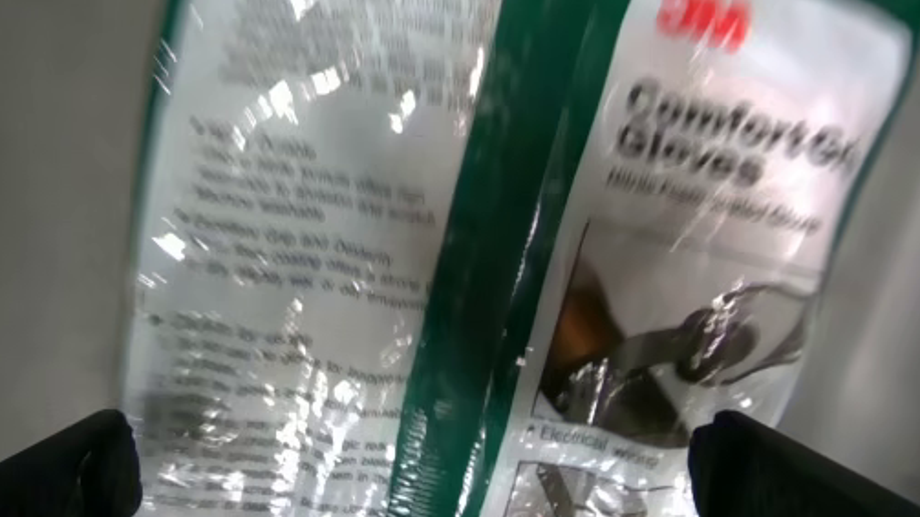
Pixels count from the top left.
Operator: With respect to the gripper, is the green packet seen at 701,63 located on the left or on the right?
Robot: right
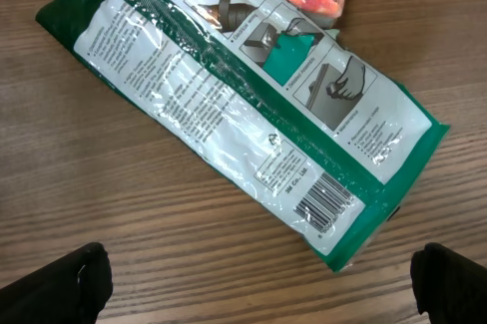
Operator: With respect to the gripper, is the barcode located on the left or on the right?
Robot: right
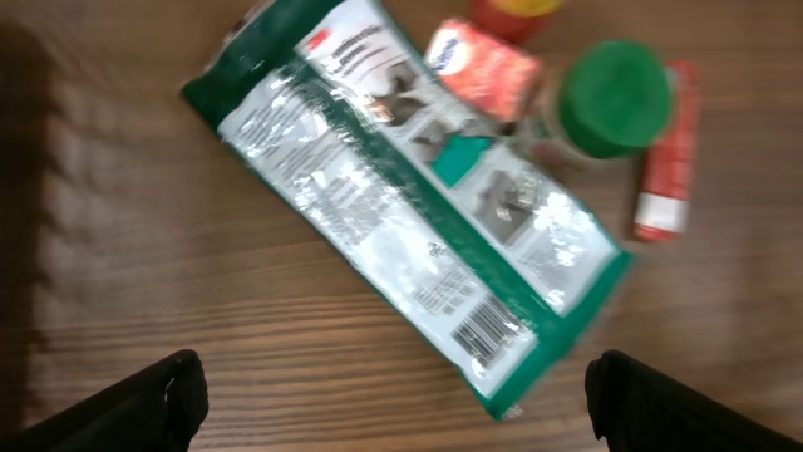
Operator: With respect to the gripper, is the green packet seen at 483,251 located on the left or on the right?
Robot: right
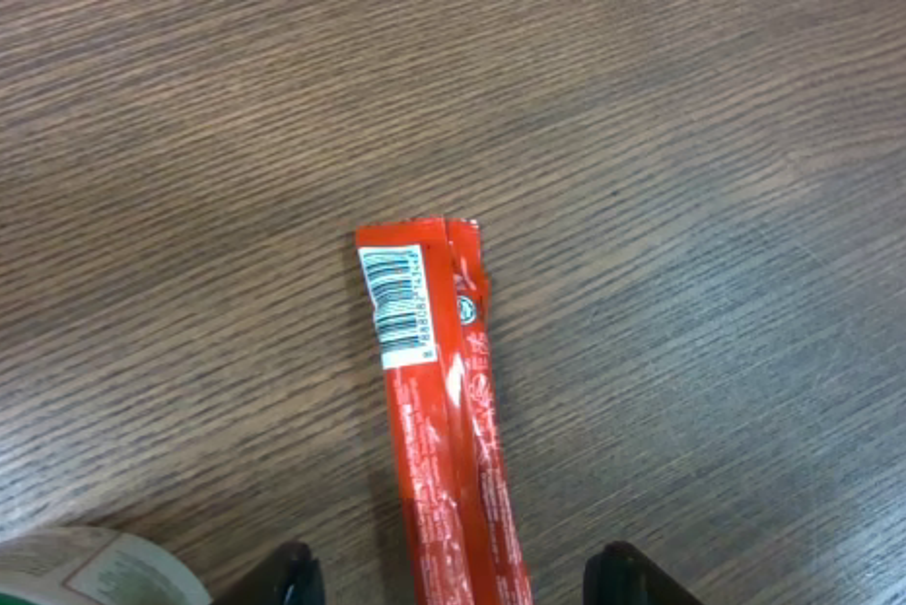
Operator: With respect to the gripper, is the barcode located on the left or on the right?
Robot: left
